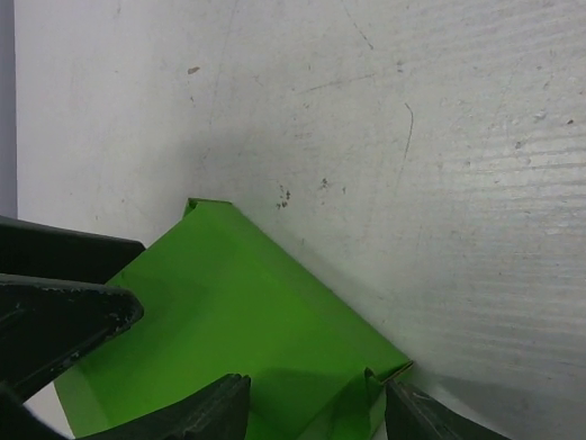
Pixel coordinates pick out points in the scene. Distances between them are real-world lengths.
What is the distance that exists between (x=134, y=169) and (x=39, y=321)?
190 mm

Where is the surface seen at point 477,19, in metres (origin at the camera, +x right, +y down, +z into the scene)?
(0.061, -0.066, 0.140)

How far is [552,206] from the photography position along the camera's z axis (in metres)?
0.126

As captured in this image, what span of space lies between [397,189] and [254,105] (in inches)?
3.77

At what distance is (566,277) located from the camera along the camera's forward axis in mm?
124

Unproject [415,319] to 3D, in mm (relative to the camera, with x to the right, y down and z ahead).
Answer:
(45, 36, 161)

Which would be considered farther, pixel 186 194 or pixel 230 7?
pixel 186 194

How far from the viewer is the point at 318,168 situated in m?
0.194

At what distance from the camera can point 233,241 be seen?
198 millimetres

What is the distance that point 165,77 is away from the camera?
290mm

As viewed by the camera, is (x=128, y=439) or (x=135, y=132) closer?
(x=128, y=439)

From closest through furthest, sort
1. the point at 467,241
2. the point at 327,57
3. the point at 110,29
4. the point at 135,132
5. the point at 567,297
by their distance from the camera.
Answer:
the point at 567,297 < the point at 467,241 < the point at 327,57 < the point at 135,132 < the point at 110,29

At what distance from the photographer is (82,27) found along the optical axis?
15.48 inches

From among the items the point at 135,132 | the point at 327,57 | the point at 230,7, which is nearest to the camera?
the point at 327,57

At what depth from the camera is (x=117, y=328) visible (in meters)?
0.163

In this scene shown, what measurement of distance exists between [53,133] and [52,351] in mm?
365

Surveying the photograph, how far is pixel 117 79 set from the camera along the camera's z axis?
343mm

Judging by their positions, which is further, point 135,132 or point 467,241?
point 135,132

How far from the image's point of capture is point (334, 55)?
185mm

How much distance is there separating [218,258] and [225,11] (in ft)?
0.452

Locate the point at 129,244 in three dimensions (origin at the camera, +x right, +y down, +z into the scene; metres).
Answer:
(-0.079, 0.012, 0.218)

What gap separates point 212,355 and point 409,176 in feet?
0.333

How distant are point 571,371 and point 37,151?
53.4 cm
